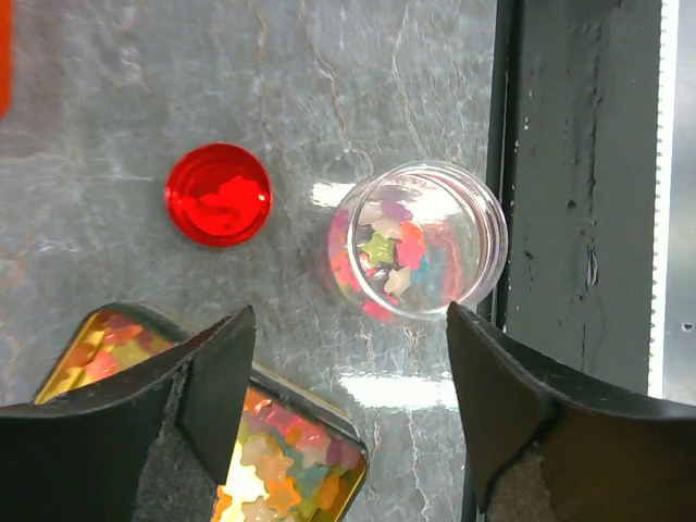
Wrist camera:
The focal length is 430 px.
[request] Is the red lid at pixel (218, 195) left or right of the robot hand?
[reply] Going by the photo, left.
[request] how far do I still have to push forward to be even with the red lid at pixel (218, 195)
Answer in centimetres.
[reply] About 12.3 centimetres along the axis.
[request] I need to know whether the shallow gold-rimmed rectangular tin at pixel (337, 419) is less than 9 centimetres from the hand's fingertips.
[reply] No
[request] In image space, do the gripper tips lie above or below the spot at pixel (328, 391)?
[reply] In the image, the gripper tips are above the spot at pixel (328, 391).
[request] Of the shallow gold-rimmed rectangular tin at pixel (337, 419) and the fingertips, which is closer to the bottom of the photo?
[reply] The shallow gold-rimmed rectangular tin at pixel (337, 419) is closer to the bottom edge than the fingertips.
